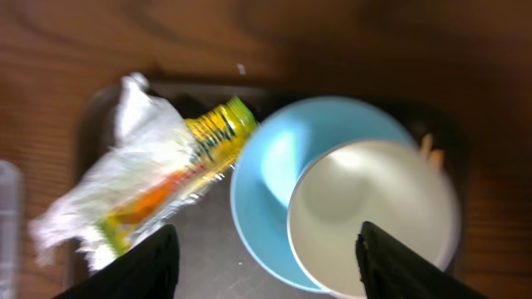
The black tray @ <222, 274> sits 0.15 m from the gripper's fingertips.
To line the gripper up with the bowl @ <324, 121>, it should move 0.04 m to the right and 0.01 m up.
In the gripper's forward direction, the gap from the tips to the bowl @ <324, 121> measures 0.10 m.
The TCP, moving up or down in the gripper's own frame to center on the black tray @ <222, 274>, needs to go 0.11 m down.
